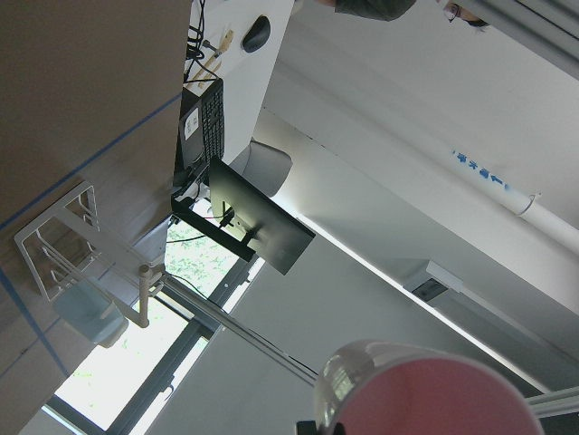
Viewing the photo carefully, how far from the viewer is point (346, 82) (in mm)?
2477

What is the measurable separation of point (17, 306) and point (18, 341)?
0.396ft

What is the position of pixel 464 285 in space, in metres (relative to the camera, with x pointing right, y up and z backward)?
(1.068, -0.398, -2.574)

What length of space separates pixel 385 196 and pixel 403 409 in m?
2.231

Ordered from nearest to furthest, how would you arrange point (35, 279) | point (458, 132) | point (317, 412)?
point (317, 412) < point (35, 279) < point (458, 132)

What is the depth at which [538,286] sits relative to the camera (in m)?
2.290

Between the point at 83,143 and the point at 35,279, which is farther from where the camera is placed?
the point at 35,279

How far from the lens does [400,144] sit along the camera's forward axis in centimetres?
248.8

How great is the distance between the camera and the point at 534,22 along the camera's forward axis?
39.9cm

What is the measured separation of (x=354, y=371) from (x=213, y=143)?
3.992 ft

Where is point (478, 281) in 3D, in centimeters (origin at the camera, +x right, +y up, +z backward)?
(111.5, -36.4, -249.3)

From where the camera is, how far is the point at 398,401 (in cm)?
22.1

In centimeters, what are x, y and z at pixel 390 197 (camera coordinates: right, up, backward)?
(56.6, 12.9, -237.3)

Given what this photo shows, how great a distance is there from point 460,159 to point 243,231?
1.630 meters

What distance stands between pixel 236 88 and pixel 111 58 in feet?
2.562

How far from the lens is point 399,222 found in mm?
2484

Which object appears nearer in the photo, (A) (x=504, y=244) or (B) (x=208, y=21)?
(B) (x=208, y=21)

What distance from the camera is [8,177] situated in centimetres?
49.7

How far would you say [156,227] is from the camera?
3.490ft

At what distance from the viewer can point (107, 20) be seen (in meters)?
0.487

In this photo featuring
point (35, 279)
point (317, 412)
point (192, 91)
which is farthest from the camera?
point (192, 91)

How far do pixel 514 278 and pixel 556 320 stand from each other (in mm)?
379

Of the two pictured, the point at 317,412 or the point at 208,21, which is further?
the point at 208,21
